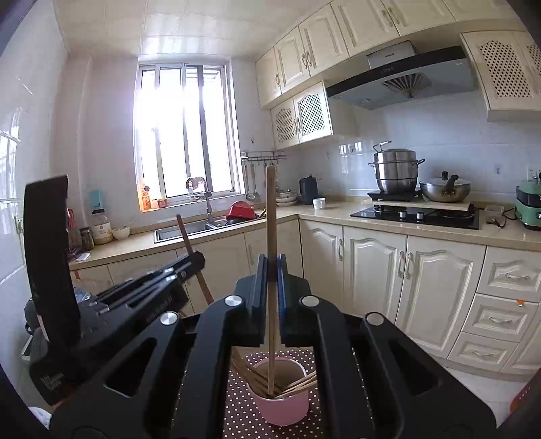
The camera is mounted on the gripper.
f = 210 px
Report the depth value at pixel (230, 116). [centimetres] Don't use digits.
one hundred eighty-two centimetres
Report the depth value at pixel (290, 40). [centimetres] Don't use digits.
one hundred thirty-three centimetres
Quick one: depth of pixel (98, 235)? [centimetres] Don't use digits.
one hundred eight centimetres
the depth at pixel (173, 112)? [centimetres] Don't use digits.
one hundred fifty-eight centimetres
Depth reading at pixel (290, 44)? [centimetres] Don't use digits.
one hundred thirty-five centimetres
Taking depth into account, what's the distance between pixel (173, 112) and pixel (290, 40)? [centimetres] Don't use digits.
one hundred twenty centimetres
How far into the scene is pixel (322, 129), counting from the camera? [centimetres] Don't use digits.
one hundred forty-seven centimetres
